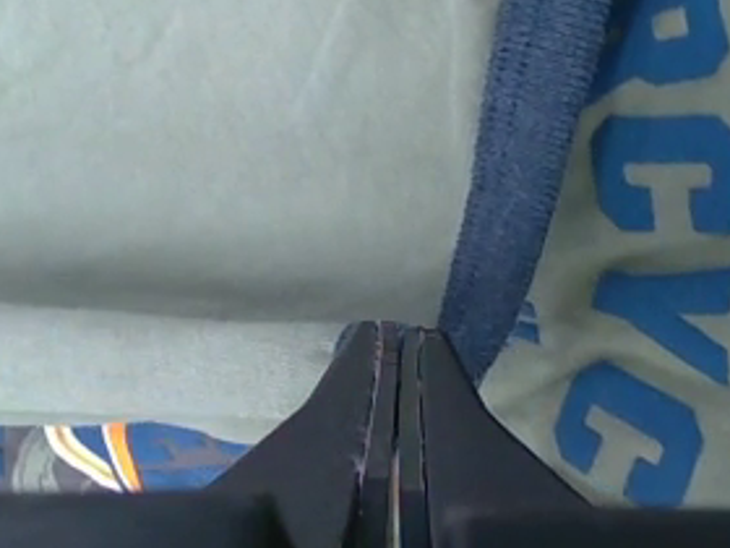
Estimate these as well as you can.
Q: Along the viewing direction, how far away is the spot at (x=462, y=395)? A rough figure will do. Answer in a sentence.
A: Measured from the camera, the spot at (x=462, y=395) is 11 cm away.
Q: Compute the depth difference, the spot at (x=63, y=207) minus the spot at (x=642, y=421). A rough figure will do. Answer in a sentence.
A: The additional distance from the camera to the spot at (x=63, y=207), beyond the spot at (x=642, y=421), is 8 cm.
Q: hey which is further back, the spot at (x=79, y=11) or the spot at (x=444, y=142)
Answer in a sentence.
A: In this photo, of the spot at (x=79, y=11) and the spot at (x=444, y=142), the more distant one is the spot at (x=79, y=11).
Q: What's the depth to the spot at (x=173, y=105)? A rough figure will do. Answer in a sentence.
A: The distance from the camera to the spot at (x=173, y=105) is 25 cm.
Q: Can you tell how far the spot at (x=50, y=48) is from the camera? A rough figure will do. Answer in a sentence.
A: The distance from the camera to the spot at (x=50, y=48) is 26 cm.
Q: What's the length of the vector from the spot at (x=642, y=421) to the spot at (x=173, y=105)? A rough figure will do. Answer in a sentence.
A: The segment joining the spot at (x=642, y=421) and the spot at (x=173, y=105) has a length of 13 cm.
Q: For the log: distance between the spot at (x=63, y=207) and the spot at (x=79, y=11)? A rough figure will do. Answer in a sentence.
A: The vector from the spot at (x=63, y=207) to the spot at (x=79, y=11) has a length of 5 cm.
